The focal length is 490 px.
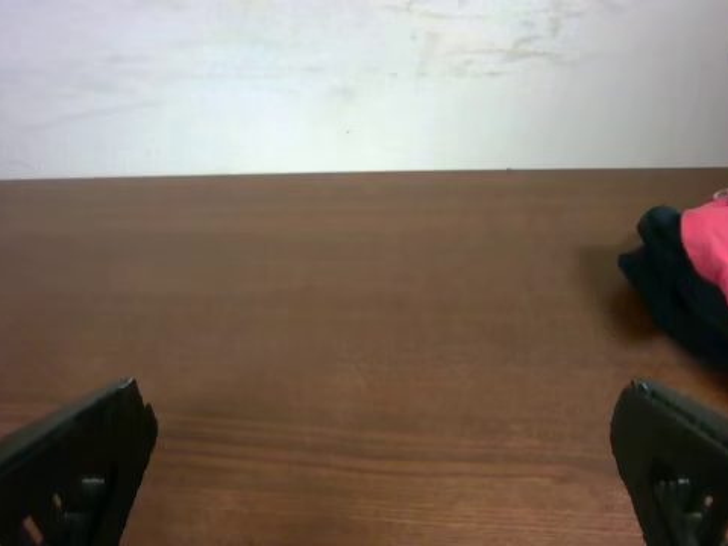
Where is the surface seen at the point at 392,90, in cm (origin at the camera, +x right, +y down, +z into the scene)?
(3.3, -21.0, 56.4)

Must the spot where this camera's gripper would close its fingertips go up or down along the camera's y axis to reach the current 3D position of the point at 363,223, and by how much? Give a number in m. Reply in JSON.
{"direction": "up", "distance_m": 0.086}

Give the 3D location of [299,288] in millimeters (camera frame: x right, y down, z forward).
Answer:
(-55, 14, 425)

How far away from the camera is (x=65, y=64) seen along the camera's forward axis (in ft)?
1.922

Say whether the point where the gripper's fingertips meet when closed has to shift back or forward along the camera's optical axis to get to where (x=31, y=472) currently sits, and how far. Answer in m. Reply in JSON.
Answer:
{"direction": "back", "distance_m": 0.028}

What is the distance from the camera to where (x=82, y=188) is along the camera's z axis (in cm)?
64.4

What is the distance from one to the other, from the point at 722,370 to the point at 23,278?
58.3cm

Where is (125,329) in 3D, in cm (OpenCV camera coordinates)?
(-19.0, 4.5, 39.8)

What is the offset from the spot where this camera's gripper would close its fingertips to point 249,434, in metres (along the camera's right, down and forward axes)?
(-0.073, 0.064, 0.209)

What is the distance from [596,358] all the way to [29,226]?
0.594 meters

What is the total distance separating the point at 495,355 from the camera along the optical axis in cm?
34.3

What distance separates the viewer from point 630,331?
0.352 metres

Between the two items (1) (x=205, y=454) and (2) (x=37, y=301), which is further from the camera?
(2) (x=37, y=301)

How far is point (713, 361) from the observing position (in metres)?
0.317

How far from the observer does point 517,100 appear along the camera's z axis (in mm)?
554

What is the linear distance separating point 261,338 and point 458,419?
160mm

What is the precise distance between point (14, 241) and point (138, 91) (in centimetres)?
22.0

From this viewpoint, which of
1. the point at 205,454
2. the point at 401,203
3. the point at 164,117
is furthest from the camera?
the point at 164,117

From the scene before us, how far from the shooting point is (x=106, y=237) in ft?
1.736

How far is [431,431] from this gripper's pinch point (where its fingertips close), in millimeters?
212

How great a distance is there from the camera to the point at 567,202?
1.714 ft

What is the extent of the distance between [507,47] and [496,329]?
1.092ft

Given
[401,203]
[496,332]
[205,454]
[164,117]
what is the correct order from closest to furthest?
1. [205,454]
2. [496,332]
3. [401,203]
4. [164,117]

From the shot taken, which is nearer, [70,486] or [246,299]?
[70,486]

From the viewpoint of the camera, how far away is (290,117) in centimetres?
59.4

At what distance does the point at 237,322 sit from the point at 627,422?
0.339 m

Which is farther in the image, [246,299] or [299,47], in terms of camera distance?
[299,47]
